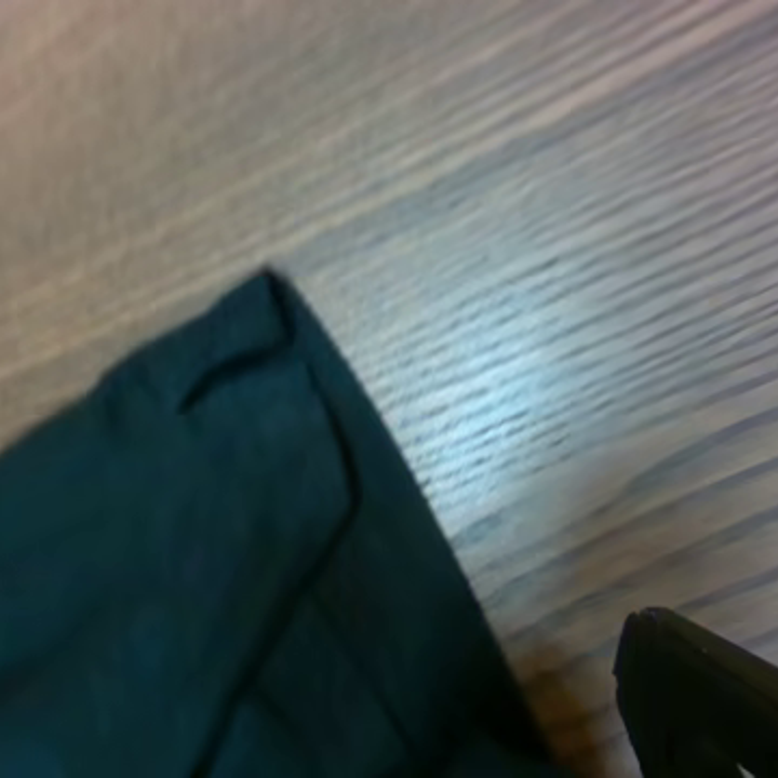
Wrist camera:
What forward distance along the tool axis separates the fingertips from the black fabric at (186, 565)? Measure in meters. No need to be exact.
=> 0.09 meters forward.
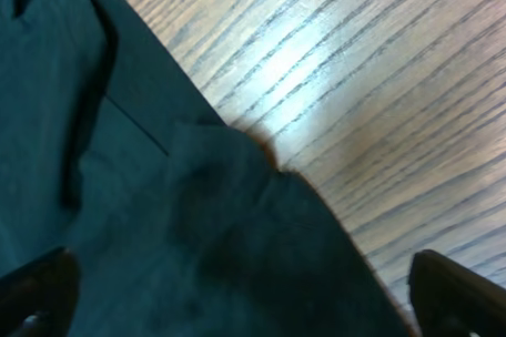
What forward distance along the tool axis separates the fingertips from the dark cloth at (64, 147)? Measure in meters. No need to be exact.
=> 0.10 meters forward.
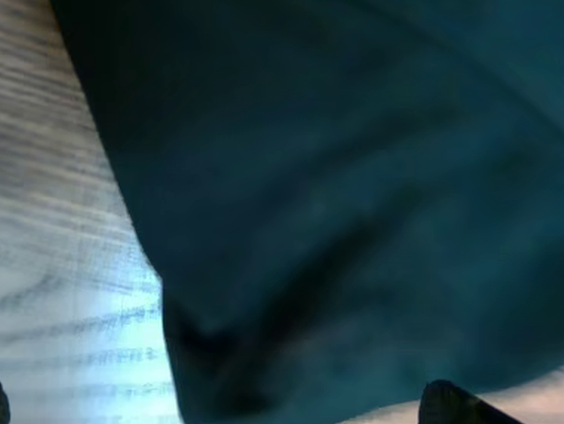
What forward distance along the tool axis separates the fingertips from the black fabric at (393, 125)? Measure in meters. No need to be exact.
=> 0.05 meters forward.
